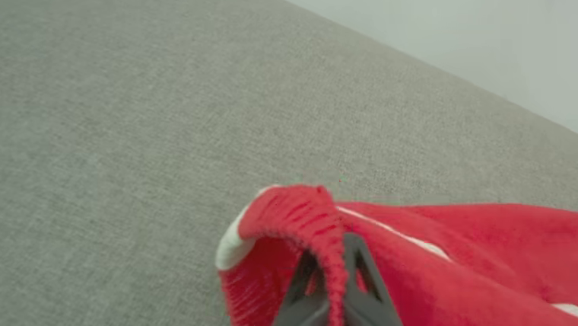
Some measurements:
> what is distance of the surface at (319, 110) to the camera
22.0 centimeters.
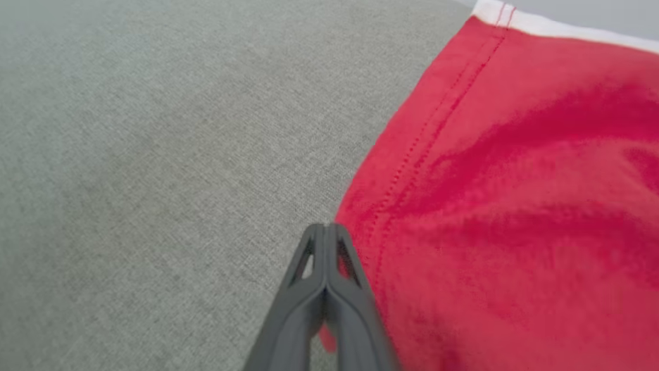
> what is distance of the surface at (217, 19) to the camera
23.8 centimeters.
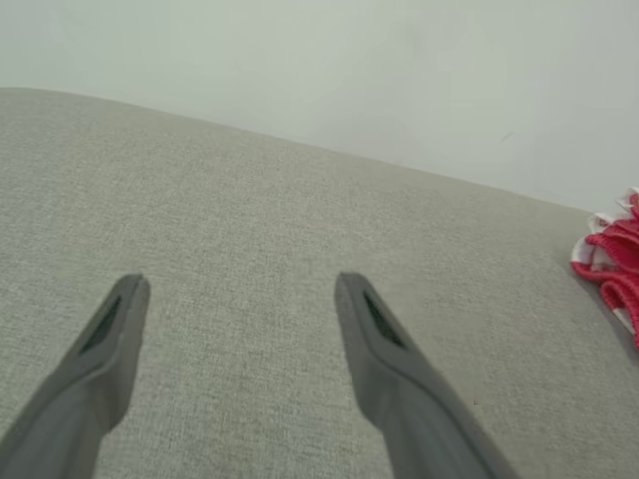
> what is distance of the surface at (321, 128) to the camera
61.2 centimeters.
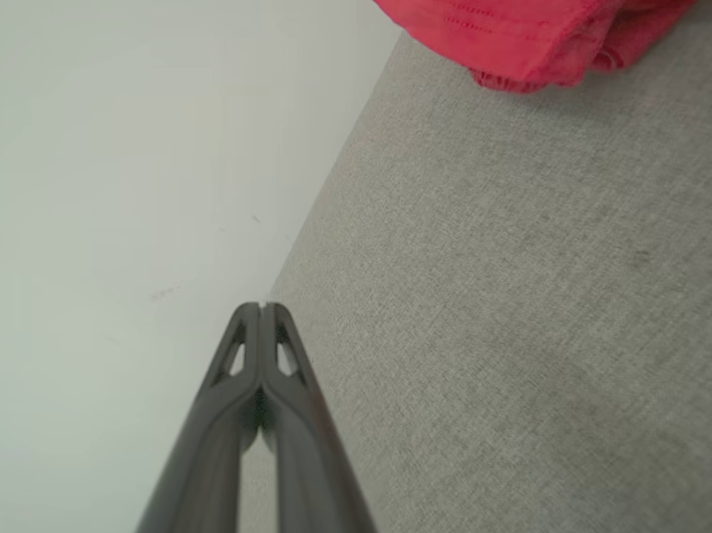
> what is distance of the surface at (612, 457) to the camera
14.5 centimeters.
